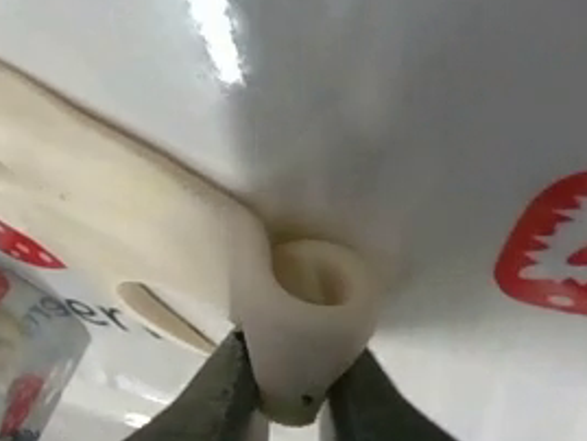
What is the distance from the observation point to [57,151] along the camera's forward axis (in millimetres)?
130

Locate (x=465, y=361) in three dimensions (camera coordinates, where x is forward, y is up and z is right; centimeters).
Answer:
(14.9, -2.2, 2.7)

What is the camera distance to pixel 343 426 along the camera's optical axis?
0.10 meters

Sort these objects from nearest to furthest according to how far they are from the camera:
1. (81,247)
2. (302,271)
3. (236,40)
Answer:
(236,40) < (302,271) < (81,247)

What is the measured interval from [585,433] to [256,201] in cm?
6.9

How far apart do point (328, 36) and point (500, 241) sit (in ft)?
0.12

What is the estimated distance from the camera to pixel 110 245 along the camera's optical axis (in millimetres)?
149

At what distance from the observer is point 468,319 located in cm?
13.6

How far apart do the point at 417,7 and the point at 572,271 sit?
0.04 metres

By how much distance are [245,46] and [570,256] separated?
0.04m

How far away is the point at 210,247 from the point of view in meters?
0.13

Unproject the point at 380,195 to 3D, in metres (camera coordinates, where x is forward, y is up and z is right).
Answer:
(0.116, 0.003, 0.011)

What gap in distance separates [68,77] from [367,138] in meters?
0.04

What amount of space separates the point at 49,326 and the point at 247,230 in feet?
0.36

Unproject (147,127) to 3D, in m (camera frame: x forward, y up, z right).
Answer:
(0.126, 0.012, -0.019)

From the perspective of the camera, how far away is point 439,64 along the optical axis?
0.09 m

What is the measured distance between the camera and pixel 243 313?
13.4 cm

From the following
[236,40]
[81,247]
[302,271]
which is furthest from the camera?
[81,247]

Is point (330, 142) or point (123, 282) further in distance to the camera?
point (123, 282)

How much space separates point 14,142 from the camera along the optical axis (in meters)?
0.13

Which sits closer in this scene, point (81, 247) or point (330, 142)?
point (330, 142)

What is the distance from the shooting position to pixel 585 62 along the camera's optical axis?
0.271 feet

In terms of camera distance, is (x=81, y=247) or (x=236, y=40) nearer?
(x=236, y=40)
